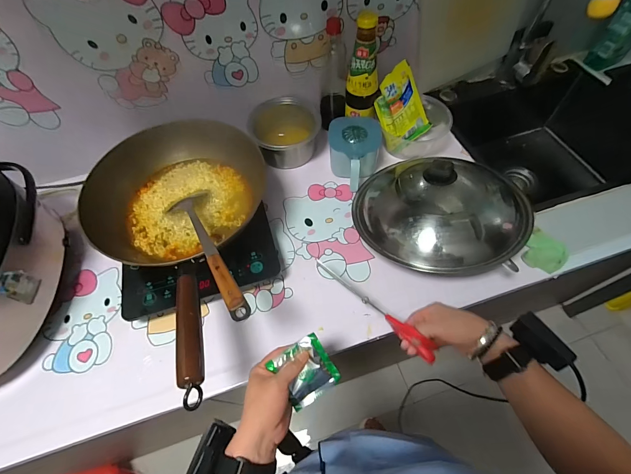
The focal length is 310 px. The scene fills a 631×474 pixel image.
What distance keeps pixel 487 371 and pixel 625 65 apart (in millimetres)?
959

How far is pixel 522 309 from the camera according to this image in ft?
4.766

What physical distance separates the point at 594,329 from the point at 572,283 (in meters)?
0.219

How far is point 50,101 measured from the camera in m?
0.599

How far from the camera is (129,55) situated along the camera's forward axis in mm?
580

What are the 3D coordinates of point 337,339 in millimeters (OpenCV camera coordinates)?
(38, 175, 529)

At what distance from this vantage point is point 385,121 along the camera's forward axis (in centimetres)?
69.7

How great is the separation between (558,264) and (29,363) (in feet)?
3.080

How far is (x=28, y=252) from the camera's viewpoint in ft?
1.755

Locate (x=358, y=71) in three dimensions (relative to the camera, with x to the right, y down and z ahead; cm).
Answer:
(8.5, -32.5, 61.1)

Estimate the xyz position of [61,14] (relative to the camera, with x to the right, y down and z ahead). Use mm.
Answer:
(-412, -360, 506)

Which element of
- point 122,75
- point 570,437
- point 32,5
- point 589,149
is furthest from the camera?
point 589,149

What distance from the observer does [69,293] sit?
1.923 feet

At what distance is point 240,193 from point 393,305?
361mm

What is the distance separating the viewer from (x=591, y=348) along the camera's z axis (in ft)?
4.125

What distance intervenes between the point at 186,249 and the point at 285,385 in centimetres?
31.1

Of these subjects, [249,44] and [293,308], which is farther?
[249,44]

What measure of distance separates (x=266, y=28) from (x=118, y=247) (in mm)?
498

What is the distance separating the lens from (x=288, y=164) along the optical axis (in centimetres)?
74.7

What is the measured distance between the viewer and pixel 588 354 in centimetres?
126.6

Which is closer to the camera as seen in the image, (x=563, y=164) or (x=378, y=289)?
(x=378, y=289)

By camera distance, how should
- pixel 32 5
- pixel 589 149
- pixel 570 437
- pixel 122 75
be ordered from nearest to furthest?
pixel 570 437
pixel 32 5
pixel 122 75
pixel 589 149

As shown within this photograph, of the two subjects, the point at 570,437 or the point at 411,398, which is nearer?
the point at 570,437
